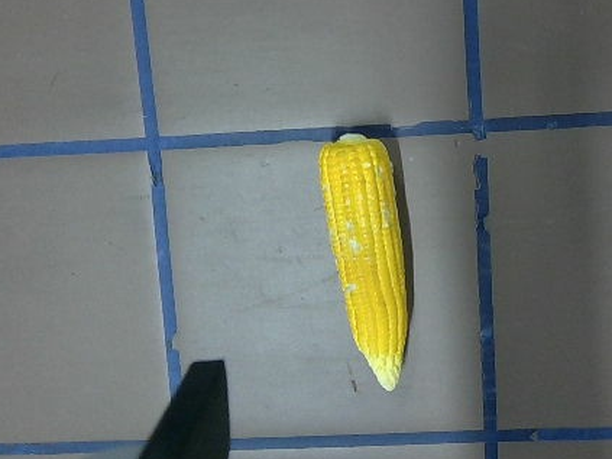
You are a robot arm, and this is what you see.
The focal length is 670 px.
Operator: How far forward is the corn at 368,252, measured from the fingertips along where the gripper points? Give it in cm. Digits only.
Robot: 29
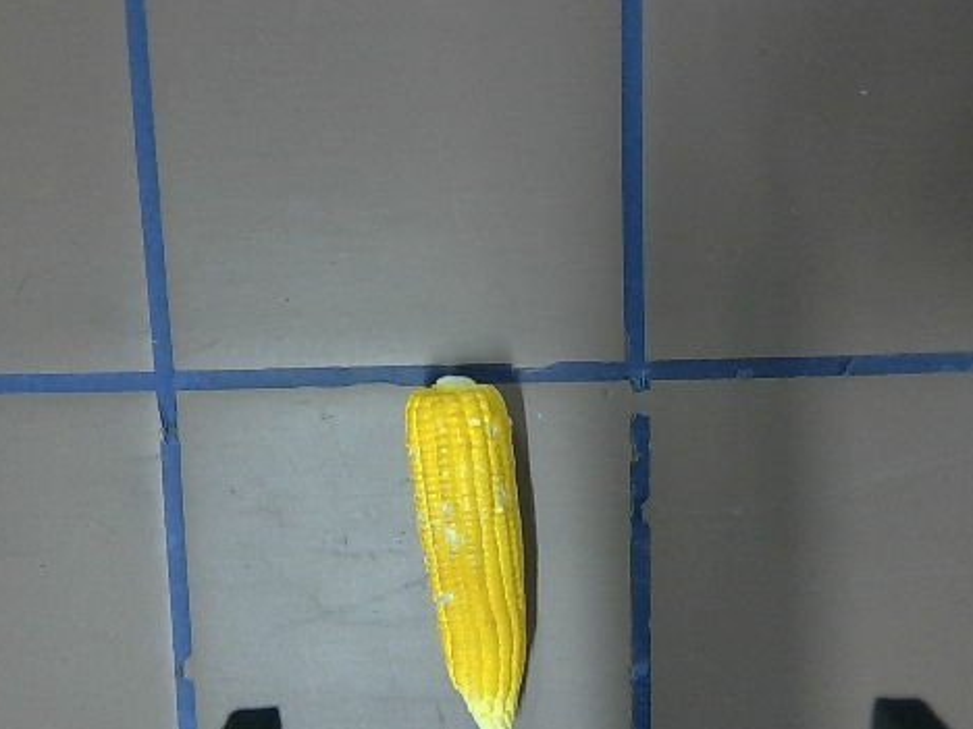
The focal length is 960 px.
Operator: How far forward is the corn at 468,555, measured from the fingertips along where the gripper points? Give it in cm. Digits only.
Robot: 29
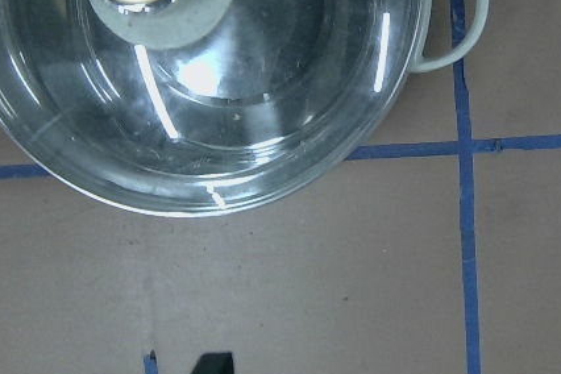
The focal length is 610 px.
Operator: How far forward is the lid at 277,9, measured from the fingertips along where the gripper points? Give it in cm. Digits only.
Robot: 24
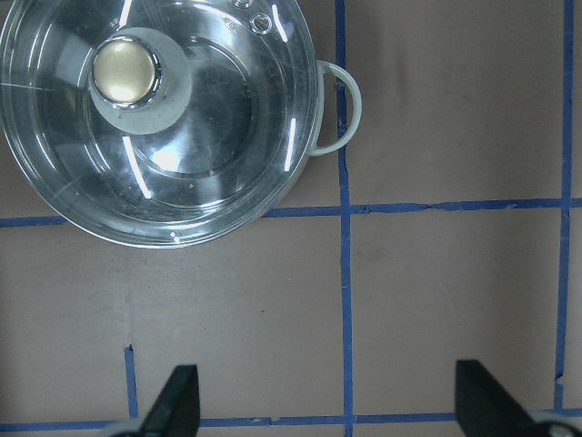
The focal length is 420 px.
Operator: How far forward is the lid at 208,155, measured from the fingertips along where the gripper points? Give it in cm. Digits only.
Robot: 25
